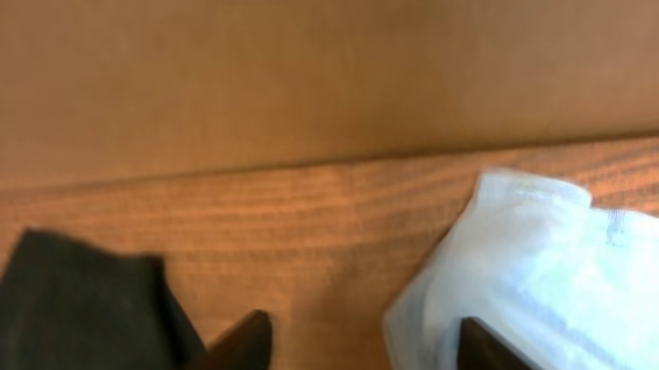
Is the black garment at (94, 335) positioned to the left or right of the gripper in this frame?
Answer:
Left.
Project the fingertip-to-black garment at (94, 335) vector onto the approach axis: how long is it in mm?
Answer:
Roughly 76 mm.
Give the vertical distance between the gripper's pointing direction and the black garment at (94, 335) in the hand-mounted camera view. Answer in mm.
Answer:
Down 82 mm.
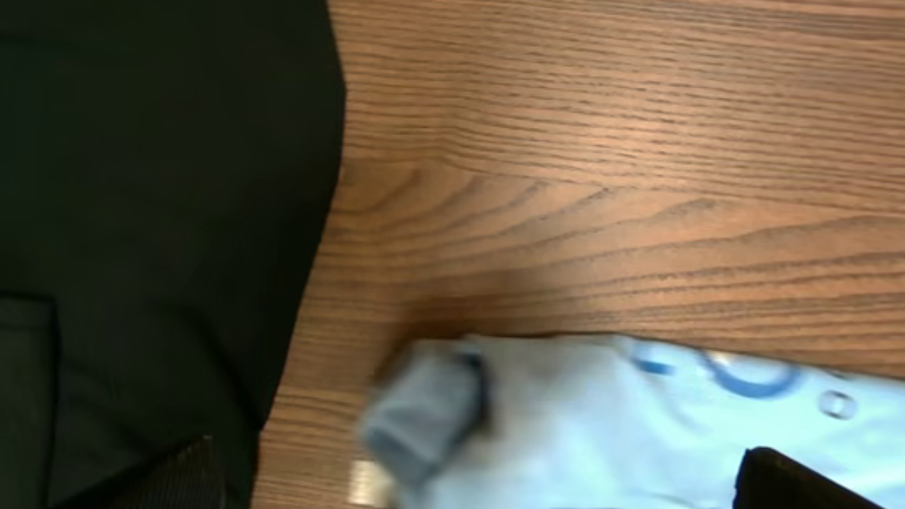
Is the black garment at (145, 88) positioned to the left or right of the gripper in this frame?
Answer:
Left.
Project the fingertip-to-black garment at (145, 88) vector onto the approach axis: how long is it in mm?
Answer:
Roughly 201 mm.
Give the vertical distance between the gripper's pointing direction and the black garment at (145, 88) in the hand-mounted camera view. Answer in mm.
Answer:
Up 39 mm.
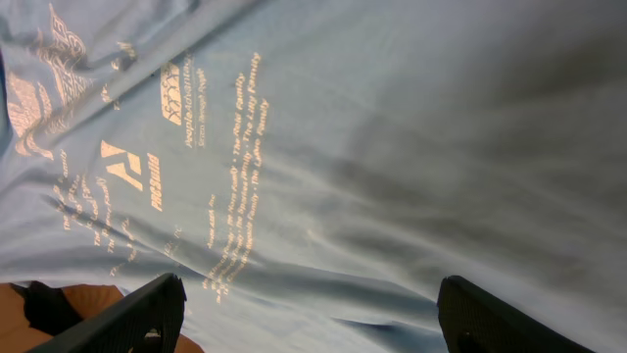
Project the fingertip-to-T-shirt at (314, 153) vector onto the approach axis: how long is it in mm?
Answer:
Roughly 90 mm.
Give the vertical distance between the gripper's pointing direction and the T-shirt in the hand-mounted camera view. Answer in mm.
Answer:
Up 10 mm.
